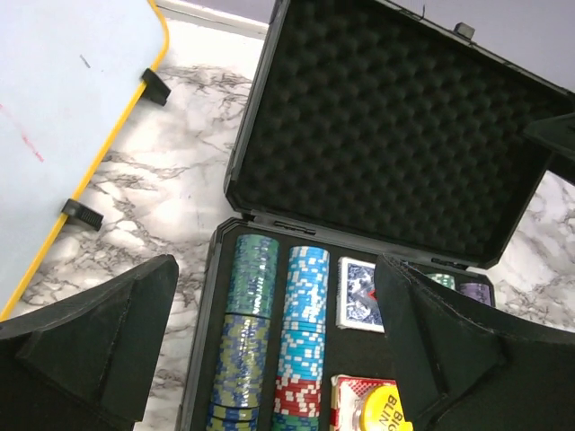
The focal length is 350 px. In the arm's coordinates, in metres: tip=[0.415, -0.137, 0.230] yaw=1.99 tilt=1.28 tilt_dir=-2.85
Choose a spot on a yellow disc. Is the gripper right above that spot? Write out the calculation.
Yellow disc: pixel (382, 413)
Where the gripper would land: (204, 310)
Offset right in the image ~ 0.148 m
Offset up in the image ~ -0.080 m
Image right, in the arm's axes = (cos(yaw), sin(yaw)) = (cos(1.99), sin(1.99)) = (-0.407, 0.913)
Image up, in the arm's axes = (-sin(yaw), cos(yaw)) = (-0.913, -0.407)
Move = offset right * image right + offset up * image up = 0.148 * (-0.407, 0.913) + (-0.080) * (-0.913, -0.407) = (0.013, 0.168) m
Target = tip + move = (0.415, -0.137) + (0.013, 0.168) = (0.428, 0.031) m
Length of the move = sqrt(0.013**2 + 0.168**2) = 0.169 m
Lined up (within 0.02 m)? 0.169 >= 0.02, so no
